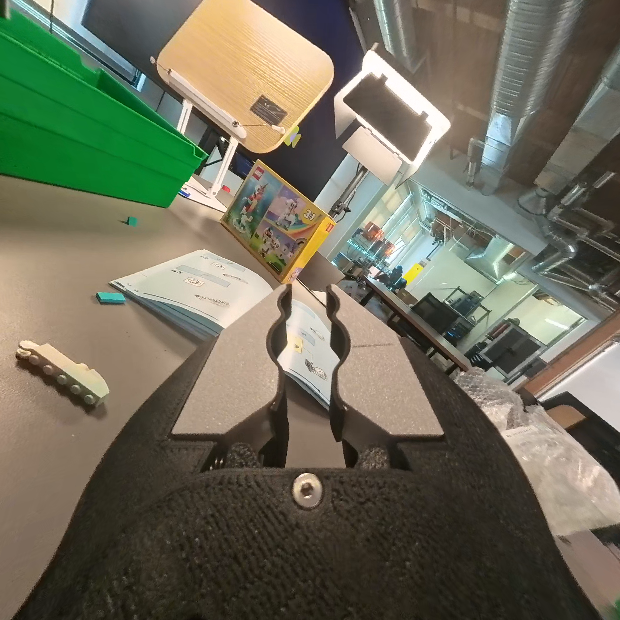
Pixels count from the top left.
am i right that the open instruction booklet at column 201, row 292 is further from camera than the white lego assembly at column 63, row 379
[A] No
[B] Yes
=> [B]
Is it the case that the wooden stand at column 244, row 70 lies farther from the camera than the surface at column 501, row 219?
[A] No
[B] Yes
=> [A]
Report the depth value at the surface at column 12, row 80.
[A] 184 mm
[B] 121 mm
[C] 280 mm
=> [A]
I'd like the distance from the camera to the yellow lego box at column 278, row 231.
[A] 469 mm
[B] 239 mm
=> [A]
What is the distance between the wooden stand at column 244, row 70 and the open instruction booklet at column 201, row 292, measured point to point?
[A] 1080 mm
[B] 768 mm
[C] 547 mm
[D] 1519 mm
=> [C]
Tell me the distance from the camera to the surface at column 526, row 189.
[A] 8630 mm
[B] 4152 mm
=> [B]
